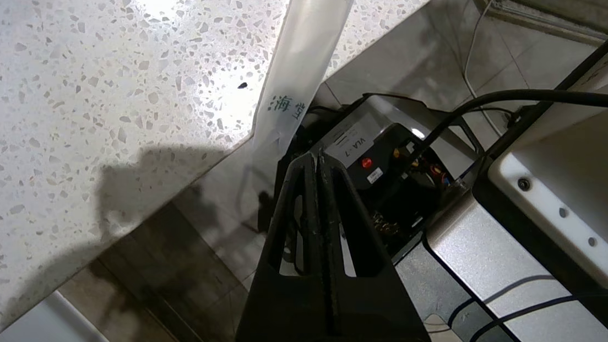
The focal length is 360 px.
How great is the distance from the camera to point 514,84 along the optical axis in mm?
1237

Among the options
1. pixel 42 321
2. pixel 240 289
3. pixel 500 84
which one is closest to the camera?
pixel 42 321

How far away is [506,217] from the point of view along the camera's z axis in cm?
27.4

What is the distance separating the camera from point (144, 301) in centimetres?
47.0

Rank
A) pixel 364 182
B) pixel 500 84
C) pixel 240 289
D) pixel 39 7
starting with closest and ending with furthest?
pixel 39 7 < pixel 364 182 < pixel 240 289 < pixel 500 84

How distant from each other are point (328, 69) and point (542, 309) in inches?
8.78

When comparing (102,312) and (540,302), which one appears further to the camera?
(102,312)

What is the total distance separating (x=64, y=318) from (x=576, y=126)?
0.54 m

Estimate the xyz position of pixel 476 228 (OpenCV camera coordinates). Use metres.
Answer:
(0.125, 0.042, 0.266)

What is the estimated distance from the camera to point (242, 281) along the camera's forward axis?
1098 mm

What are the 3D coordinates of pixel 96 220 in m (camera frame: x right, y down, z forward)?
(-0.115, 0.027, 0.192)

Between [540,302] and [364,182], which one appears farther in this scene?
[364,182]

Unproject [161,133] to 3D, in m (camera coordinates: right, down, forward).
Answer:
(-0.080, -0.021, 0.197)

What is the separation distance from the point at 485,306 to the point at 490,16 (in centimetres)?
125.0

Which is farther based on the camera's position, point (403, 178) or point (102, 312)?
point (403, 178)

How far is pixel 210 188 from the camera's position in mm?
1099

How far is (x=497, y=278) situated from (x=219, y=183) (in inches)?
36.90

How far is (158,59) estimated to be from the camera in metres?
0.19

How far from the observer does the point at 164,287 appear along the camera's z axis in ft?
3.44

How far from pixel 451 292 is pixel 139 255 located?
39.24 inches

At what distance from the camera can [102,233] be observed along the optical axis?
0.19 meters

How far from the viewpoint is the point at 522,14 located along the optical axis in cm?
125.2

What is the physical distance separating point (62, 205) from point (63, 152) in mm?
29
